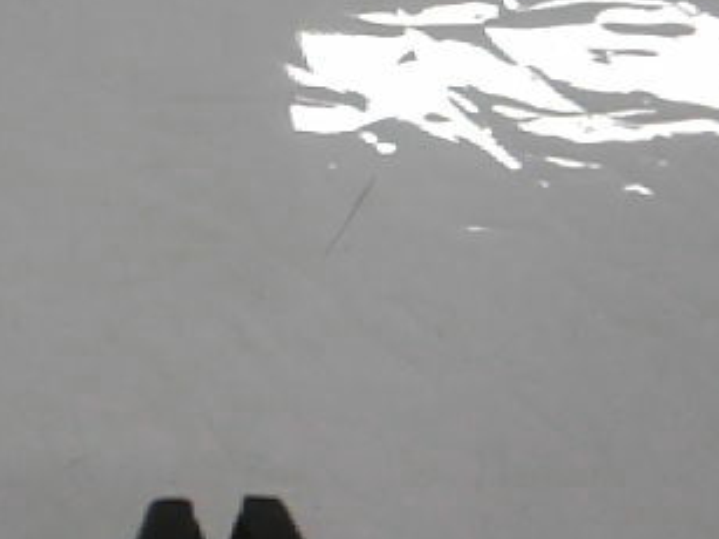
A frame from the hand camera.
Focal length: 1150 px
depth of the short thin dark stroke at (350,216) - 211 millimeters.
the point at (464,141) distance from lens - 219 millimeters.
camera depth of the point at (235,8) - 224 millimeters.
